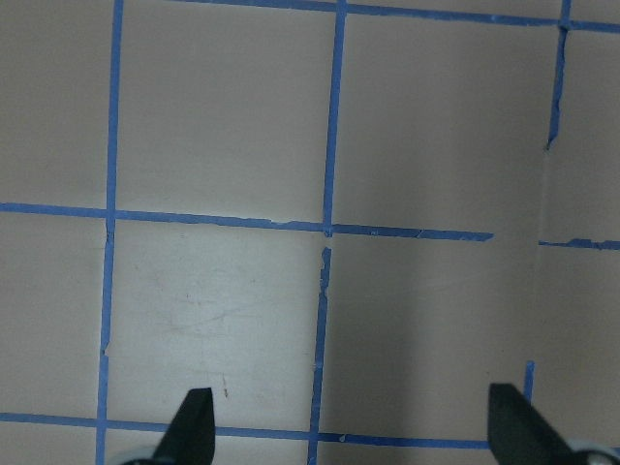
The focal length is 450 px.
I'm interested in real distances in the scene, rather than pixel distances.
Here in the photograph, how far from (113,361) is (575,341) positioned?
0.529 meters

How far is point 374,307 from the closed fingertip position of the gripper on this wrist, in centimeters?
35.5

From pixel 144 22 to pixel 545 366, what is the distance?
1.942ft

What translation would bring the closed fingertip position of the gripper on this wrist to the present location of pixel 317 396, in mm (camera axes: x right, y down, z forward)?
(-7, 129, 355)

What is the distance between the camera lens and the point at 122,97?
494 millimetres

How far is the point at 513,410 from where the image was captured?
12.7 centimetres

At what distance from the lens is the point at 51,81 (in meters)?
0.492

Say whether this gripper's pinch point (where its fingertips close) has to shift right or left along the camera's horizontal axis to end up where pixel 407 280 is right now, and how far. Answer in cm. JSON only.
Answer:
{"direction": "right", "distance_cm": 9.5}

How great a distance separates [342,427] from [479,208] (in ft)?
0.966

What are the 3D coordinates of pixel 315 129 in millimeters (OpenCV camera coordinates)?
(3, -116, 498)

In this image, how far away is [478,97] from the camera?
19.56 inches

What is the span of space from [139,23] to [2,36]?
0.499 feet

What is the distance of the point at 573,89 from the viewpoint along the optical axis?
49.7 centimetres

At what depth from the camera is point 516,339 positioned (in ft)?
1.683

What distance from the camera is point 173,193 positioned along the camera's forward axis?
50.1 centimetres

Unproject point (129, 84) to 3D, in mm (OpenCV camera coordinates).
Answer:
(-201, -164, 493)

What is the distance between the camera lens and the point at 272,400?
515 mm

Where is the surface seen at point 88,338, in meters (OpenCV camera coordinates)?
(-0.254, 0.118, 0.509)

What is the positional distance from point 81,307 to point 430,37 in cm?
49.2

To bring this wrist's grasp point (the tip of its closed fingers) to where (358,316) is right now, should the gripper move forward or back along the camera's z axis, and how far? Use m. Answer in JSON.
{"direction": "forward", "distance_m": 0.350}

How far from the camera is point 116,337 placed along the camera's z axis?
51.0 centimetres

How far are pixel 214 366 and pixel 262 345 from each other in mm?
60
